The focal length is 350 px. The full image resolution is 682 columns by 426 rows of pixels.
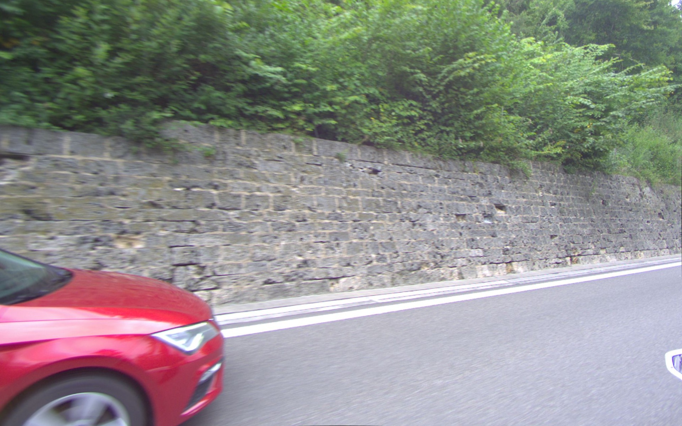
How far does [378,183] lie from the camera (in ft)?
24.4

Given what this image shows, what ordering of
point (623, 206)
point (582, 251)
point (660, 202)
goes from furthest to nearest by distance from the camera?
point (660, 202), point (623, 206), point (582, 251)

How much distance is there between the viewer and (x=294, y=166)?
21.4 ft

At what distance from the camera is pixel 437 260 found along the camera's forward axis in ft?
25.6

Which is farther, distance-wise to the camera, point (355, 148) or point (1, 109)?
point (355, 148)

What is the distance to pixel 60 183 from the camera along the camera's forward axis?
15.3ft

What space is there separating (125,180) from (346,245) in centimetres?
371

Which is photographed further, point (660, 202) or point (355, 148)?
point (660, 202)

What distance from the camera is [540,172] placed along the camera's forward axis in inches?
434

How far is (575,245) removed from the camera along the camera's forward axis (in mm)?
11033

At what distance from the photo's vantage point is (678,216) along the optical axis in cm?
1710

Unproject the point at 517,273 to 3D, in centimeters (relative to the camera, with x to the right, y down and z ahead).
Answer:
(438, 140, 882)

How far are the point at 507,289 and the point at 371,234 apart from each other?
2967 millimetres

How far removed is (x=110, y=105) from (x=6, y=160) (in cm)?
144

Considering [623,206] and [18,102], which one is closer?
[18,102]

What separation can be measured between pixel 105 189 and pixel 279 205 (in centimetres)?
256

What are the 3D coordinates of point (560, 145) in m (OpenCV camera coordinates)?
(7.65, -2.38, 12.34)

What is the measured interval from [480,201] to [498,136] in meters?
2.12

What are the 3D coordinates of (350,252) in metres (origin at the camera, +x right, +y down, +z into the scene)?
(0.14, 0.68, 6.66)

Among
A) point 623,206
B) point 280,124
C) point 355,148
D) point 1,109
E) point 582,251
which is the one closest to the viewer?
point 1,109

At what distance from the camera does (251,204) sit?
232 inches

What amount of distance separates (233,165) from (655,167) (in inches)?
768

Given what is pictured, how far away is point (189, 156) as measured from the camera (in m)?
5.54
